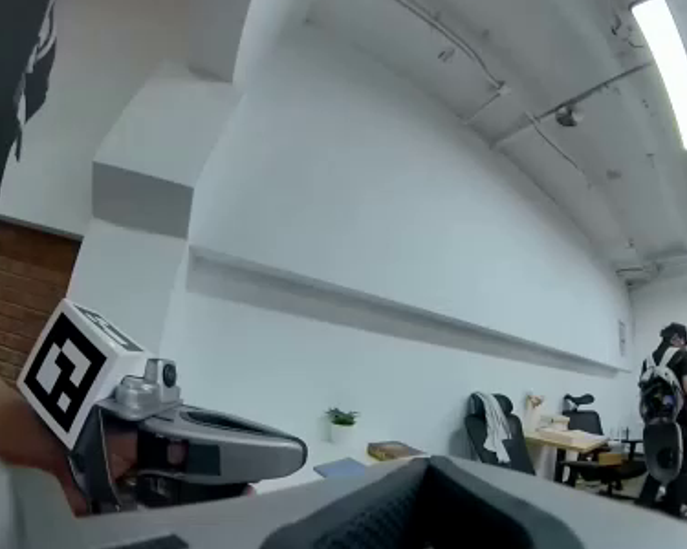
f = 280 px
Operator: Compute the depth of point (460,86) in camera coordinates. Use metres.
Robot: 1.73
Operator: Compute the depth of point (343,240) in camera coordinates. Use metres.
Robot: 1.33
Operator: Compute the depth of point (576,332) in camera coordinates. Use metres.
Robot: 2.03
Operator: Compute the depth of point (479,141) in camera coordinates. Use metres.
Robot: 2.00
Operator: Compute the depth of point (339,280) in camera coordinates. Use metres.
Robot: 1.27
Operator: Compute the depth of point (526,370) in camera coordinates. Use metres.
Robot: 1.83
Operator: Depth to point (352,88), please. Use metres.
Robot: 1.59
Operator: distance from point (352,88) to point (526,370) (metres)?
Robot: 2.41
